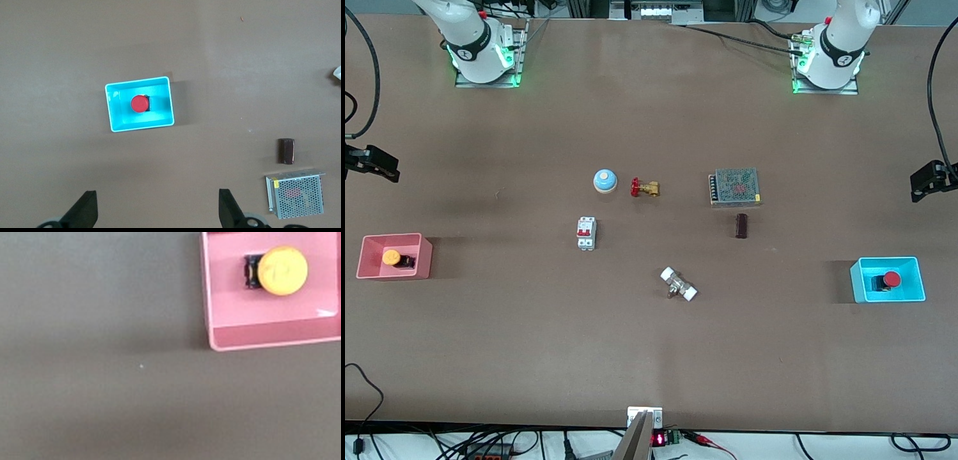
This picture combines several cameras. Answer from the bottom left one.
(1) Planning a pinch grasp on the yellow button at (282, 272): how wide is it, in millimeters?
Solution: Approx. 39 mm.
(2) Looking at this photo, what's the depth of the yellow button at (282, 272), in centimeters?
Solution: Approx. 43.0 cm.
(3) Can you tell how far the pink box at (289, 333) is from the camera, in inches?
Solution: Approx. 19.0 in.
